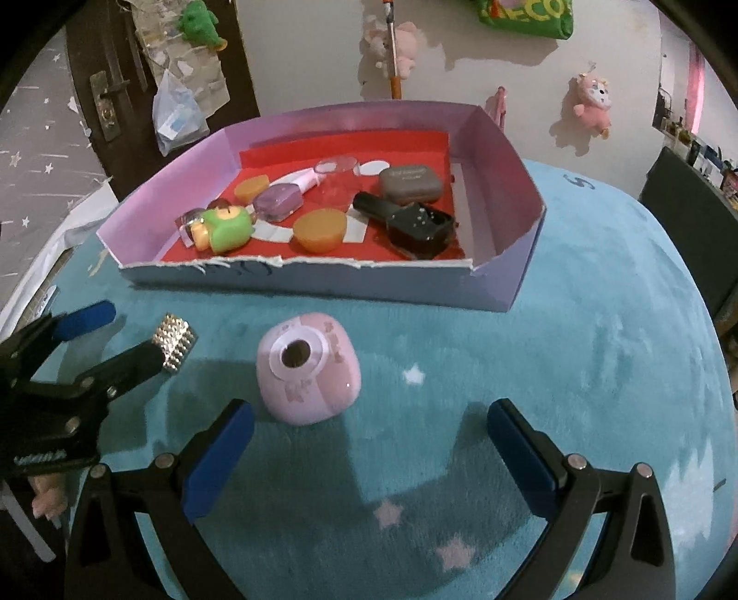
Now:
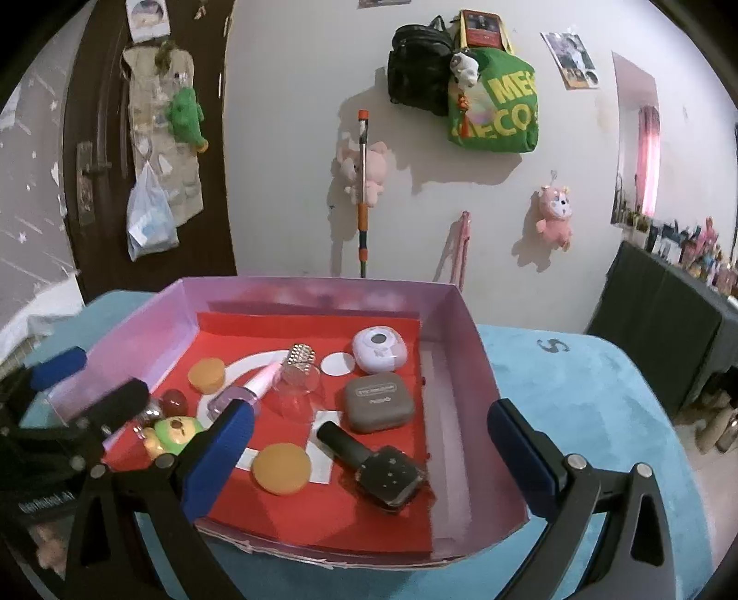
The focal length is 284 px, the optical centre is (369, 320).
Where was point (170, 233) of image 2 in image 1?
[200, 124]
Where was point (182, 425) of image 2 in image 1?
[228, 208]
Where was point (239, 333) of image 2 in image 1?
[281, 161]
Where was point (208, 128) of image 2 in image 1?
[224, 29]
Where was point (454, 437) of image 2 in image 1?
[481, 216]
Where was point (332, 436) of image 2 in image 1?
[367, 200]
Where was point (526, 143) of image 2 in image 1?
[561, 30]
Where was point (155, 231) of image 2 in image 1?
[185, 124]
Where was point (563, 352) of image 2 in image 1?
[590, 189]
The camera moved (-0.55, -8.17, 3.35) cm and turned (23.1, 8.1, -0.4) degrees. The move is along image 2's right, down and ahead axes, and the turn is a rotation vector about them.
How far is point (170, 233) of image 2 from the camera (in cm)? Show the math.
In image 1: (200, 124)
Lens distortion: too large to triangulate
Depth: about 73.7 cm
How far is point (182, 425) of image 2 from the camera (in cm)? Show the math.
In image 1: (228, 208)
Lens distortion: too large to triangulate
Depth: about 15.2 cm
